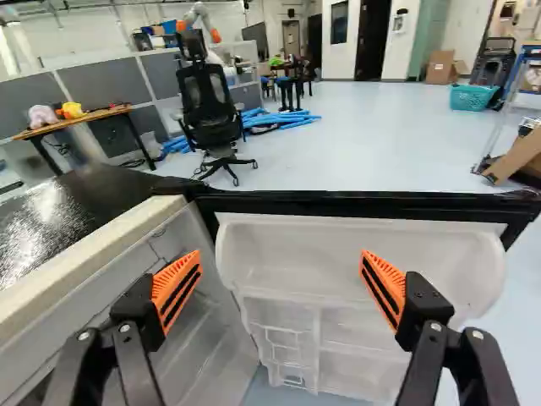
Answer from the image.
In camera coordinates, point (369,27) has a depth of 16.9 feet.
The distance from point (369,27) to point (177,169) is 20.4 feet.
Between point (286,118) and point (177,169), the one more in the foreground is point (177,169).
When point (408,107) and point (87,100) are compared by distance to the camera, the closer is point (87,100).
